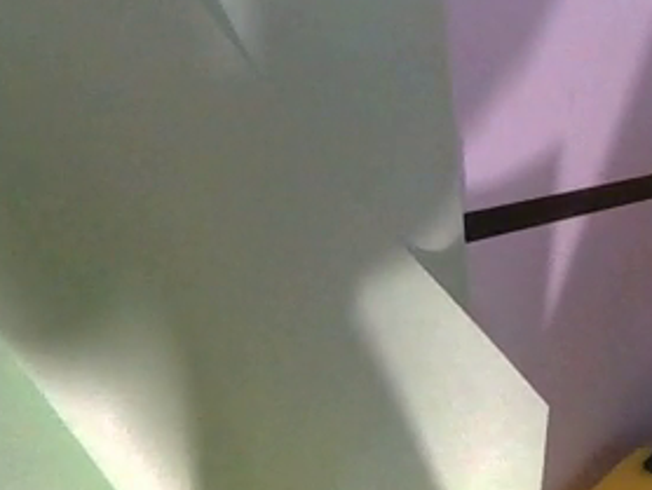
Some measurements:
[INFO] the surface at (x=85, y=101) depth: 3 inches.
[INFO] the paper plane at (x=170, y=252) depth (from camera): 3 inches.
[INFO] the surface at (x=437, y=43) camera depth: 4 inches.
[INFO] depth reading for the surface at (x=214, y=373): 4 inches.
